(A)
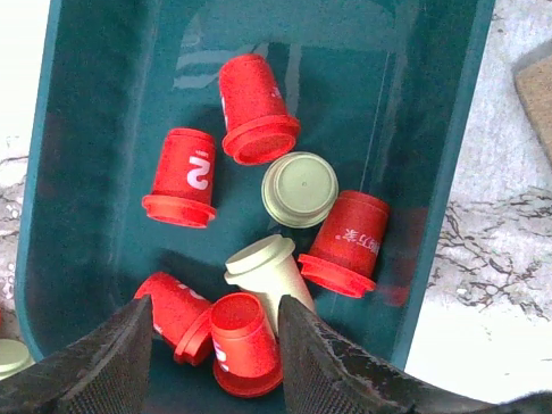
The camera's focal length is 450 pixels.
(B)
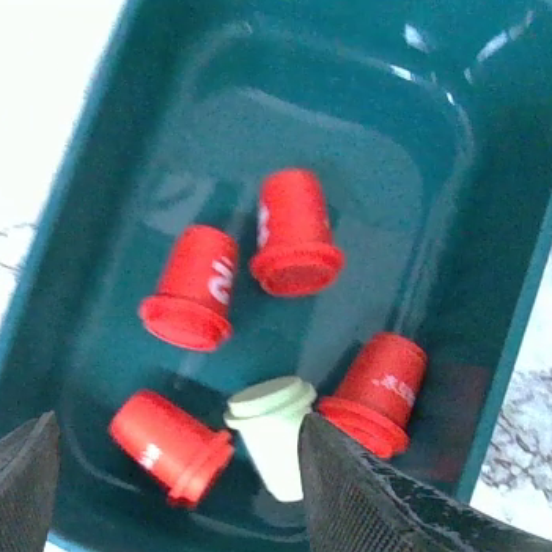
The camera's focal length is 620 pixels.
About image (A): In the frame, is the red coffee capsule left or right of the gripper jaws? left
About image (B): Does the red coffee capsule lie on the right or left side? left
